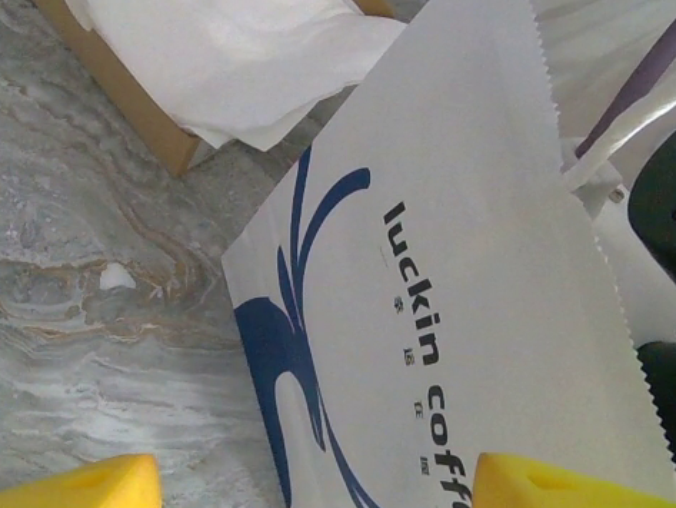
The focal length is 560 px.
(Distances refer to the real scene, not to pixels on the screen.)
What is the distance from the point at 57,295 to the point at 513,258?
0.281m

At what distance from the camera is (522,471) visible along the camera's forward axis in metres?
0.081

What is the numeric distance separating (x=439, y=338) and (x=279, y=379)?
16.1 centimetres

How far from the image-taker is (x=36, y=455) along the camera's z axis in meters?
0.299

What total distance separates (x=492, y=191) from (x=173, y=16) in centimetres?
31.9

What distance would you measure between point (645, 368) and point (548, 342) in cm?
6.0

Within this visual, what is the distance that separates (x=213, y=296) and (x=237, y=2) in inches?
8.74

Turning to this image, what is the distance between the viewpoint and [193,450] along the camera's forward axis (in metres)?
0.338

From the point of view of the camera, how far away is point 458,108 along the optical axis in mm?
160

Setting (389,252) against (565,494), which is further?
(389,252)

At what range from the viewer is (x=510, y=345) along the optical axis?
15.5cm

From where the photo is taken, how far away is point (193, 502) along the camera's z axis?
32.9 cm

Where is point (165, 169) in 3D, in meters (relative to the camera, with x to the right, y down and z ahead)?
(-0.120, -0.058, 0.385)

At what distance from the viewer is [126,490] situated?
7.5 cm

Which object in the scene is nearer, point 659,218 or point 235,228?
point 659,218

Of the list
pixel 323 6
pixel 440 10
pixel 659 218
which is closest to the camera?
pixel 659 218

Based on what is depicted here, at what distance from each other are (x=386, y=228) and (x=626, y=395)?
9.3 cm

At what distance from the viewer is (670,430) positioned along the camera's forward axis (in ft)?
0.541

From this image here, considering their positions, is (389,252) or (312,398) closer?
(389,252)

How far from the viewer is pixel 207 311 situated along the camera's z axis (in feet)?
1.210

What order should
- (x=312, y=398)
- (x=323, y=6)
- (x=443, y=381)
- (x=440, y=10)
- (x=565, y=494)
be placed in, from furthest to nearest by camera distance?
1. (x=323, y=6)
2. (x=312, y=398)
3. (x=443, y=381)
4. (x=440, y=10)
5. (x=565, y=494)

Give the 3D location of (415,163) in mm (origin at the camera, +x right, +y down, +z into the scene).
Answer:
(24, -28, 179)

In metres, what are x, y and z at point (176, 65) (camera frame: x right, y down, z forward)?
(-0.110, -0.128, 0.379)
